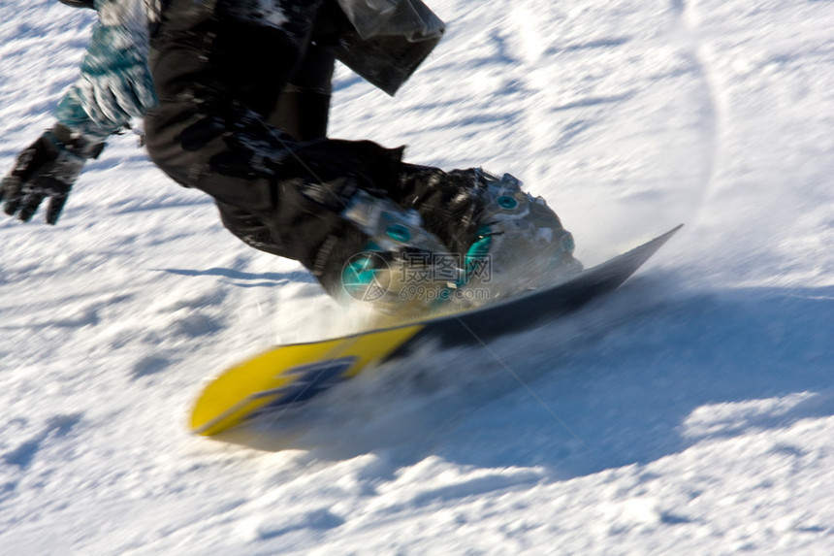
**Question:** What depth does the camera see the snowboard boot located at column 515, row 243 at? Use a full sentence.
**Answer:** The camera sees the snowboard boot located at column 515, row 243 at a depth of 3.4 metres.

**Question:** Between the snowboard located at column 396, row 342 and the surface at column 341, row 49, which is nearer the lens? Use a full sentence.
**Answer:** Measured from the camera, the closer of the surface at column 341, row 49 and the snowboard located at column 396, row 342 is the snowboard located at column 396, row 342.

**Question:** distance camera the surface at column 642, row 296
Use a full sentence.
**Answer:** From the viewpoint of this photo, the surface at column 642, row 296 is 3.4 metres away.

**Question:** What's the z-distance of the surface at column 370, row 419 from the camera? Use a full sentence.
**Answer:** The depth of the surface at column 370, row 419 is 3.1 metres.

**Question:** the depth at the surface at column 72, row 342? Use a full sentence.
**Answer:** The z-distance from the camera to the surface at column 72, row 342 is 3.9 metres.

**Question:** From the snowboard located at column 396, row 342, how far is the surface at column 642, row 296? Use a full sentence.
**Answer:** The real-world distance between the snowboard located at column 396, row 342 and the surface at column 642, row 296 is approximately 0.8 metres.

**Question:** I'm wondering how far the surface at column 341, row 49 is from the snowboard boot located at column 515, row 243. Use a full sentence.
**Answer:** The snowboard boot located at column 515, row 243 and the surface at column 341, row 49 are 0.9 metres apart.

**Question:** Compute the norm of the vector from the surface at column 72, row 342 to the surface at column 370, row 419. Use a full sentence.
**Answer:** The segment joining the surface at column 72, row 342 and the surface at column 370, row 419 has a length of 1.3 metres.

